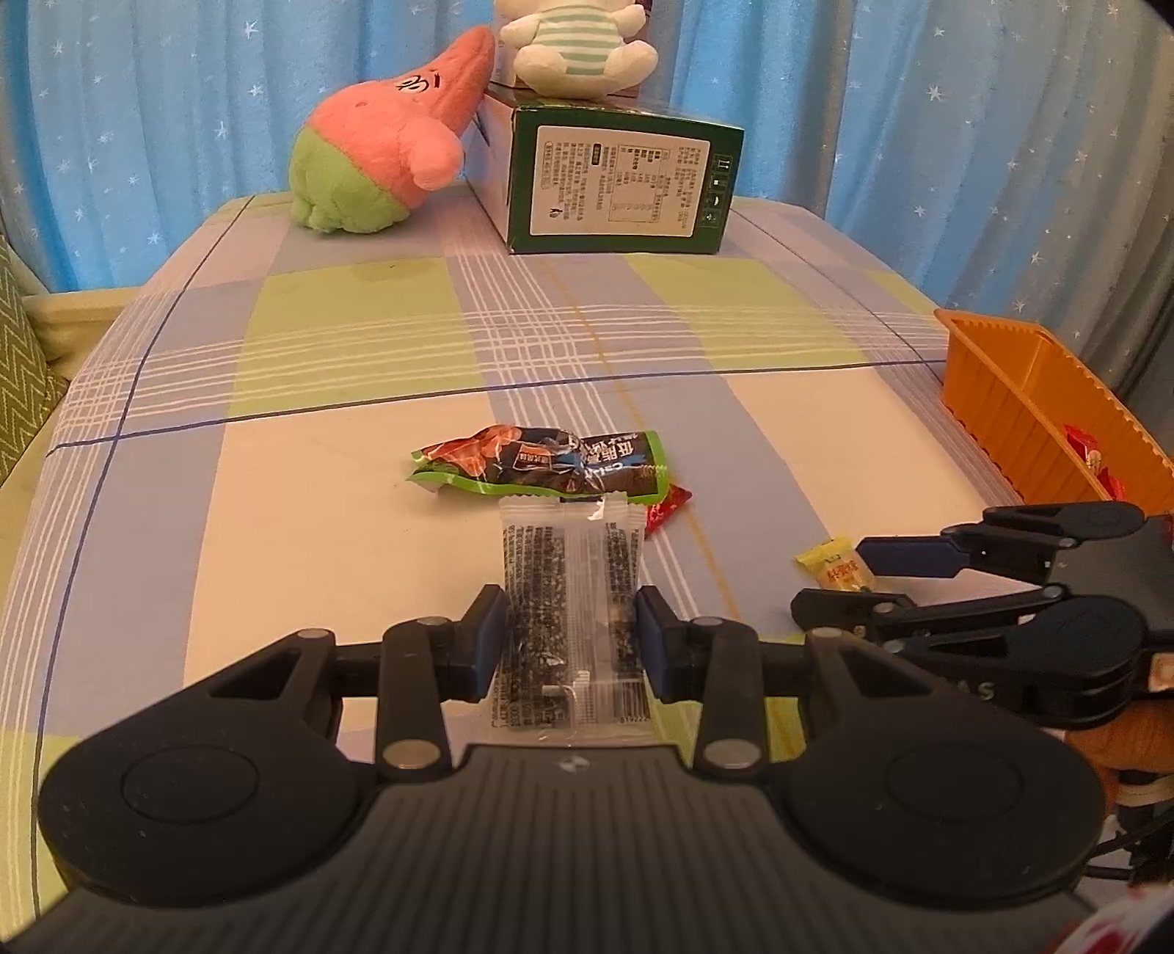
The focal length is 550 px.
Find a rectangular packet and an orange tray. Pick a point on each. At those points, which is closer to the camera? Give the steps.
Rectangular packet: at (503, 459), depth ≈ 22.8 cm
Orange tray: at (1012, 385), depth ≈ 26.7 cm
Depths: 22.8 < 26.7
Closer to the camera: rectangular packet
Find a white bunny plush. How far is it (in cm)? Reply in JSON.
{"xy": [572, 51], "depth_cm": 33.5}
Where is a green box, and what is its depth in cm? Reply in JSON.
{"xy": [564, 173], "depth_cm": 38.3}
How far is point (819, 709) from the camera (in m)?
0.075
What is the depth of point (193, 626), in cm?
17.2
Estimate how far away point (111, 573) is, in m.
0.177
